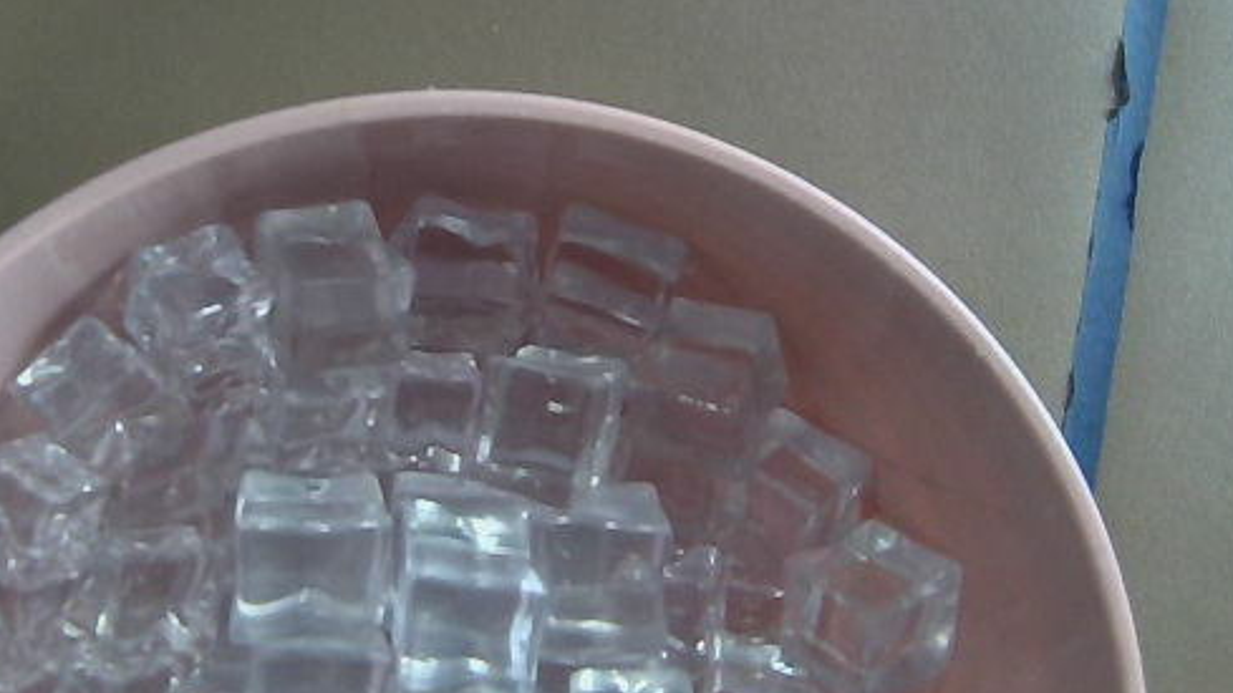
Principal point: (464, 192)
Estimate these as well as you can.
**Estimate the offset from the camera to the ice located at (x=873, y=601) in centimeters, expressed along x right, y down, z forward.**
(7.2, 7.2, 20.5)

